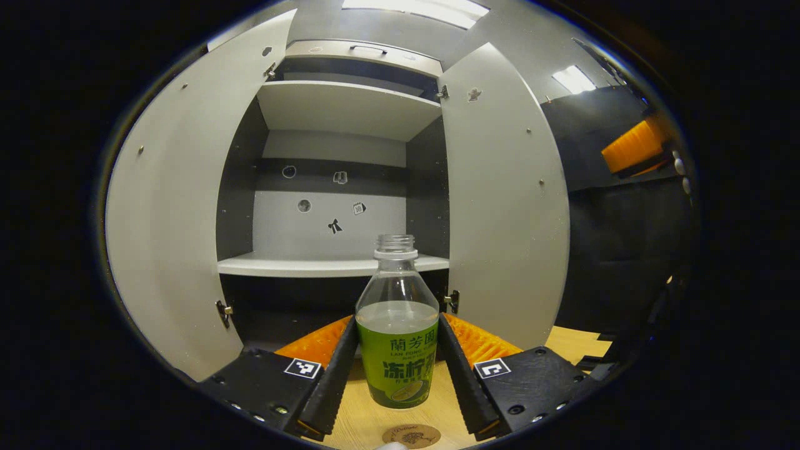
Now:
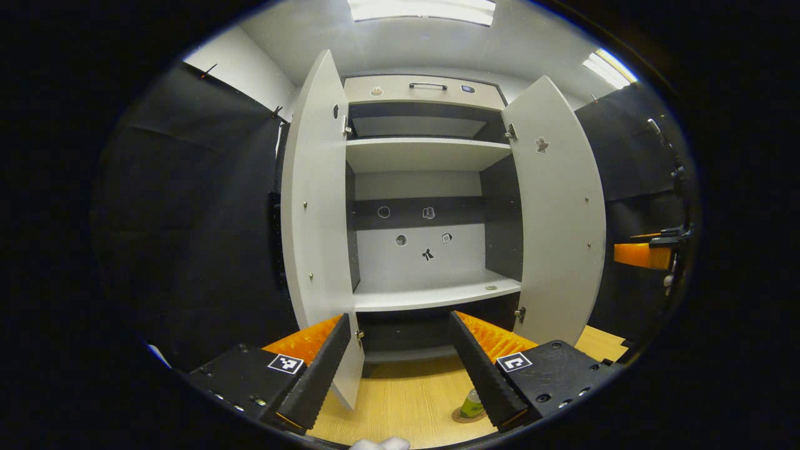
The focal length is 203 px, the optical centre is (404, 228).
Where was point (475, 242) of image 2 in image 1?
[393, 216]
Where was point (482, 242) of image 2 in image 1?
[402, 217]
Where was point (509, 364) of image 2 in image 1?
on the gripper
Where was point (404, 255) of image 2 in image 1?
[306, 224]
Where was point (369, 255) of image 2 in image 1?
[265, 220]
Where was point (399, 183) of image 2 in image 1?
[315, 144]
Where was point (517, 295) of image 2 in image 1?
[445, 274]
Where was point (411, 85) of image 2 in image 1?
[352, 47]
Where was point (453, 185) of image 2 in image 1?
[374, 153]
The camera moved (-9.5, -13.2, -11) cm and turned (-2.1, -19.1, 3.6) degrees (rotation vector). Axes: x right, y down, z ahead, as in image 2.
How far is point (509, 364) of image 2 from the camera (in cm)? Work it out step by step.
In image 1: it moves with the camera, so can't triangulate
Depth: about 6.3 cm
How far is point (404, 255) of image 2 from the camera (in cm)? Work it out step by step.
In image 1: (306, 224)
Lens distortion: too large to triangulate
Depth: about 73.3 cm
